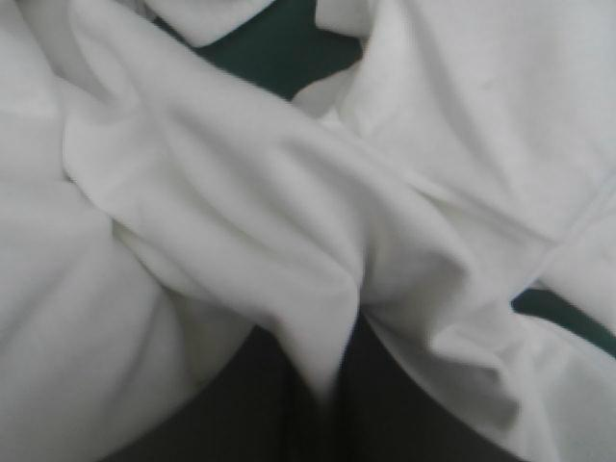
How much distance separates the camera from the T-shirt at pixel (x=242, y=221)? Close to 9.6 centimetres.
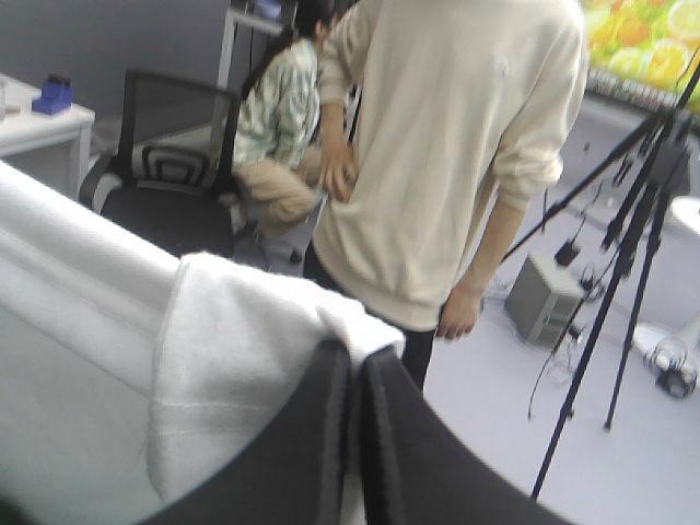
How much distance separates the camera from the cloth at pixel (x=242, y=350)? Close to 12.8 centimetres.
